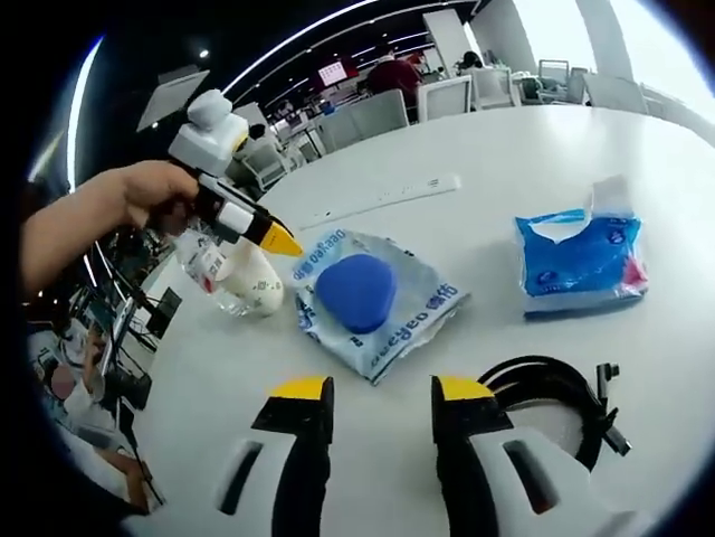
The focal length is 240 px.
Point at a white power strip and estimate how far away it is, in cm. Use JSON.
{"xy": [448, 184], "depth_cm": 35.5}
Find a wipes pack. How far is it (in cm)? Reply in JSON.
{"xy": [426, 301], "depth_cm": 19.7}
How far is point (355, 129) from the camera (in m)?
0.972
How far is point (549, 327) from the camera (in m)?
0.149
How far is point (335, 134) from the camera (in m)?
1.028
